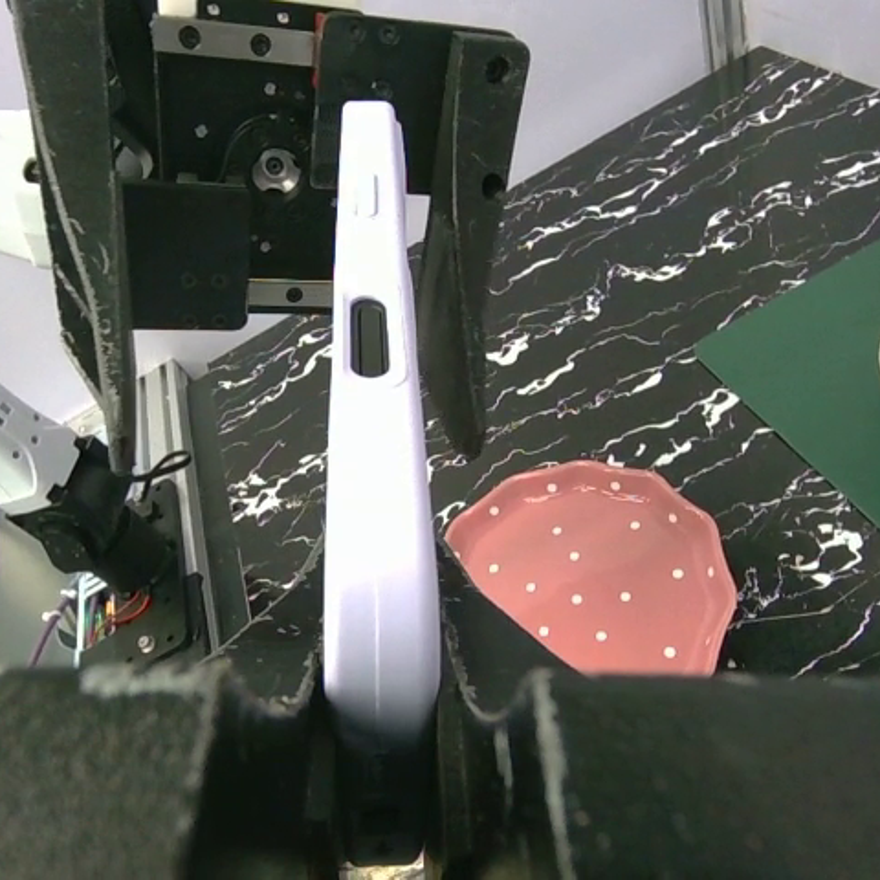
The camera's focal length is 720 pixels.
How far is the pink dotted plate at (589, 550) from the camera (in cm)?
47.7
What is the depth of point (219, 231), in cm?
22.9
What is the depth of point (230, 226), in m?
0.23
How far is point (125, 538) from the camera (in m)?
0.59
